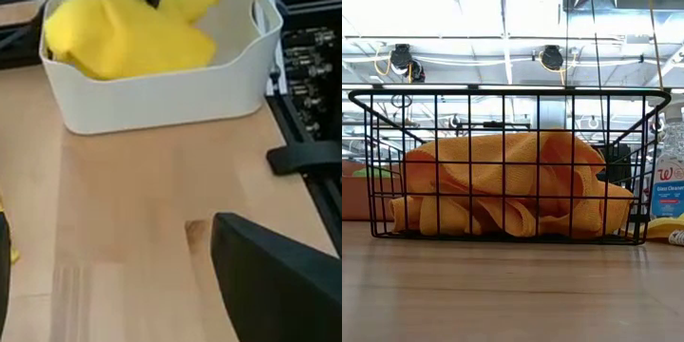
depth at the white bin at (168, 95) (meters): 0.416
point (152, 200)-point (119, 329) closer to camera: point (119, 329)
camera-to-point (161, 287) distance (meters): 0.330
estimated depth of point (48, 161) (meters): 0.420
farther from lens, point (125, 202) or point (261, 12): point (261, 12)
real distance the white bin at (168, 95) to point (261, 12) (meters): 0.120
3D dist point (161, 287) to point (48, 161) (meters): 0.160
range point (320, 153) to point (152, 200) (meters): 0.133
